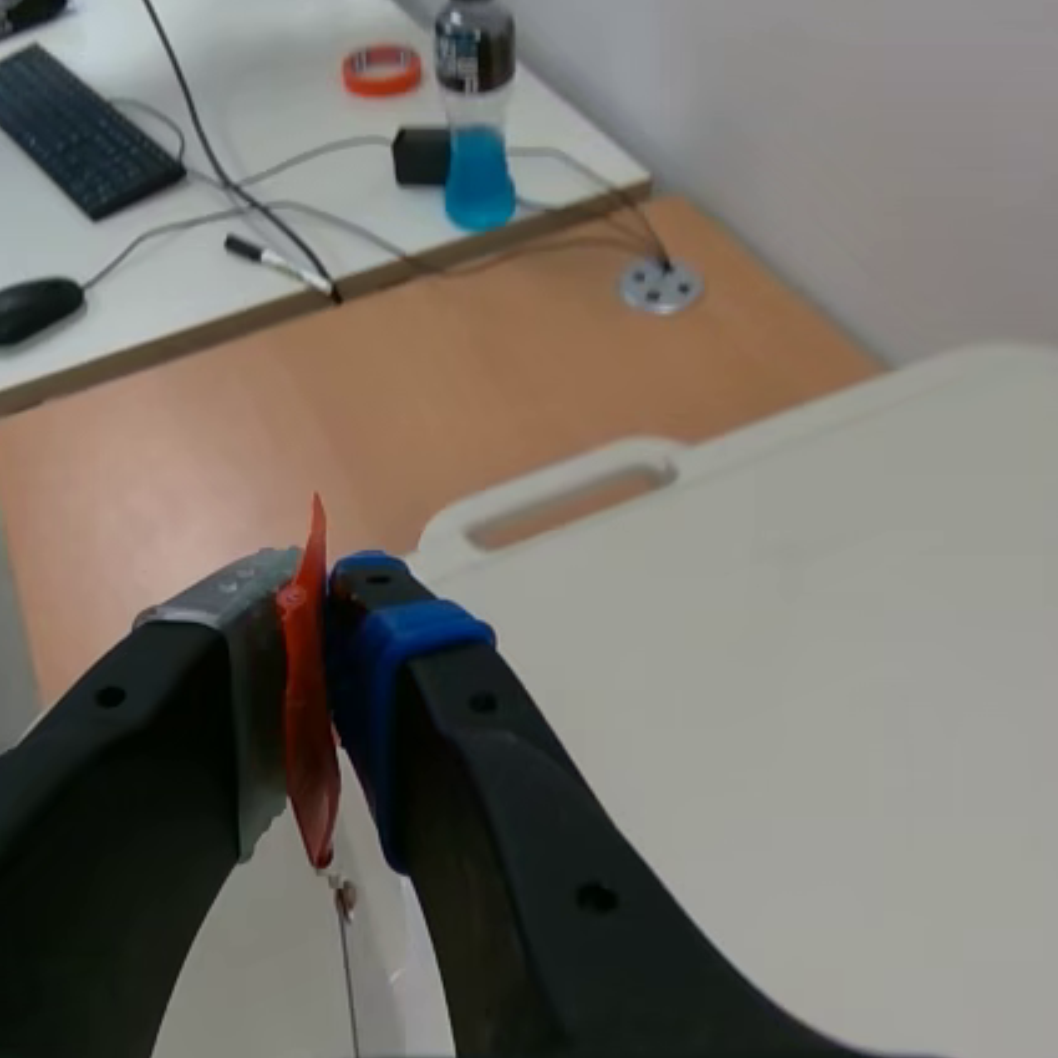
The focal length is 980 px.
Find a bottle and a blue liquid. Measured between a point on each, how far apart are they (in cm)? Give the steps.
Bottle: pixel (474, 28), depth ≈ 78.8 cm
Blue liquid: pixel (481, 195), depth ≈ 92.8 cm
Offset across the image ≈ 8.6 cm
Depth offset = 92.8 - 78.8 = 14.0 cm
Total distance = √(offset across the image² + depth offset²) = √(8.6² + 14.0²) = 16.4 cm
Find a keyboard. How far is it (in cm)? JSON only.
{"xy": [98, 158], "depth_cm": 104.3}
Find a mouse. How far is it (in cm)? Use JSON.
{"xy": [33, 307], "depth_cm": 88.2}
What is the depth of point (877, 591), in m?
0.407
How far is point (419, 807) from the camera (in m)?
0.096
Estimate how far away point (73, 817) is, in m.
0.076
